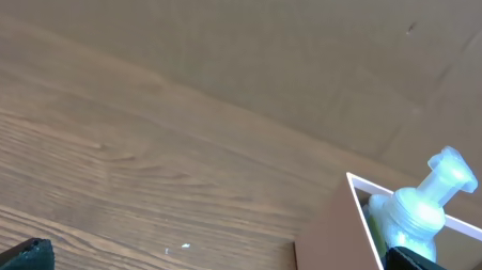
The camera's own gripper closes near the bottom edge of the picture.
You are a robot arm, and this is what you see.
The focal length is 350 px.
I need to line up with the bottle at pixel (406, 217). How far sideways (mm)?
Right by 151 millimeters
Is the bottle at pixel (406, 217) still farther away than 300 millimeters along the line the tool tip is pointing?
Nope
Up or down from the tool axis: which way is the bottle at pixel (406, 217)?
Down
